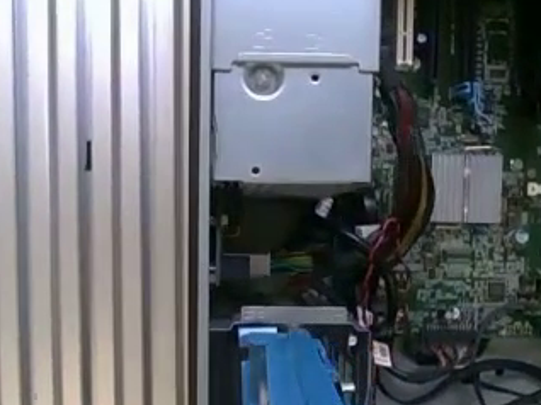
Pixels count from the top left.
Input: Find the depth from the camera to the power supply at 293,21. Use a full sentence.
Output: In this image, the depth of the power supply at 293,21 is roughly 0.268 m.
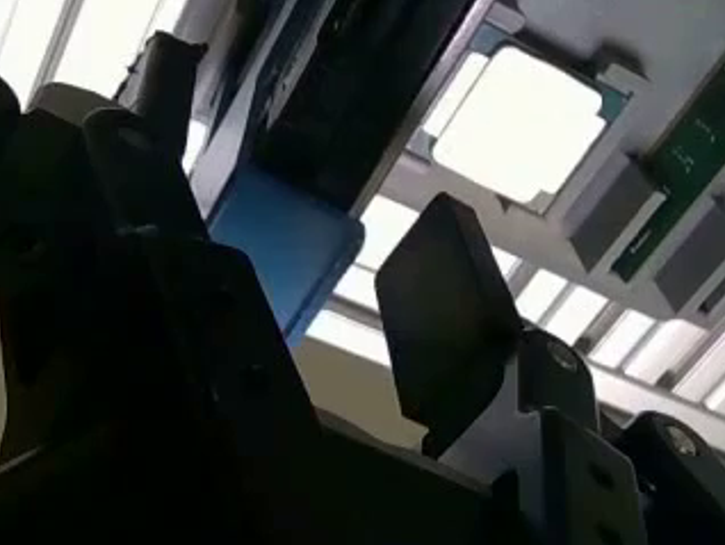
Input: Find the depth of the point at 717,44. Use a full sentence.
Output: In this image, the depth of the point at 717,44 is roughly 0.280 m.
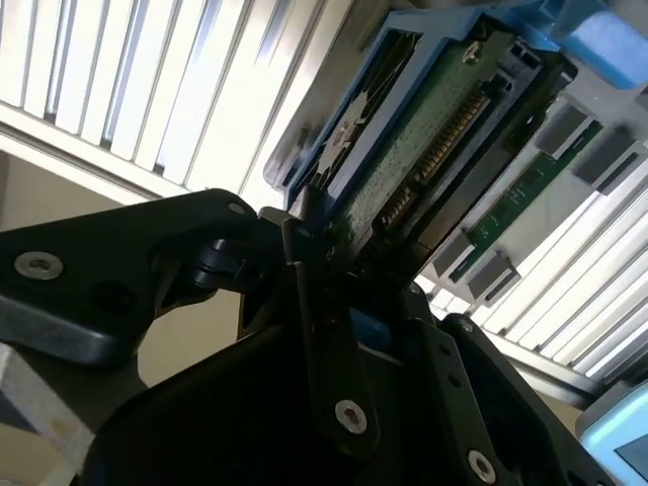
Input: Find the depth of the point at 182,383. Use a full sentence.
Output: In this image, the depth of the point at 182,383 is roughly 0.063 m.
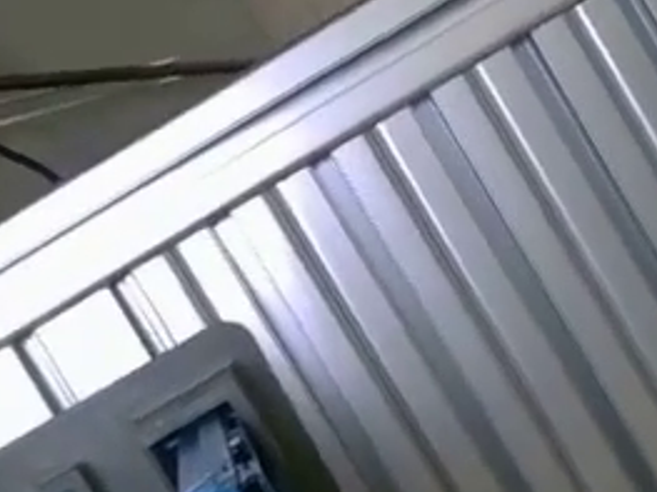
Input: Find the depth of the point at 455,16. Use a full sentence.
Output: In this image, the depth of the point at 455,16 is roughly 0.349 m.
